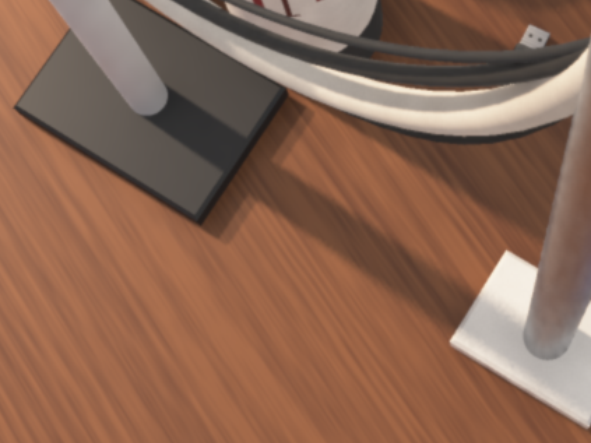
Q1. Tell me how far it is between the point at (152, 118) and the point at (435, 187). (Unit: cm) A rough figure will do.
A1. About 15 cm

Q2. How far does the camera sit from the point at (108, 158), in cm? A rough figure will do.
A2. About 69 cm

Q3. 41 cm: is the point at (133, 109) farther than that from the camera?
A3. Yep

